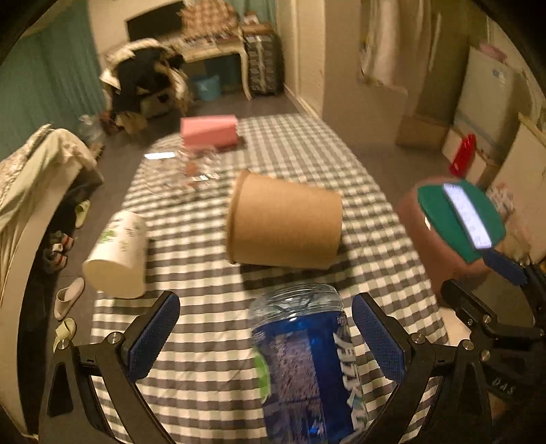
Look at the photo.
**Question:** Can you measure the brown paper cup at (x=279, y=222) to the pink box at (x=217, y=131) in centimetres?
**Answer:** 25.5 cm.

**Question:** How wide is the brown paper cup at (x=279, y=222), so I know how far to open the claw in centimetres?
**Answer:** 8.7 cm.

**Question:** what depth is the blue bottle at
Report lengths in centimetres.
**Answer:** 9.9 cm.

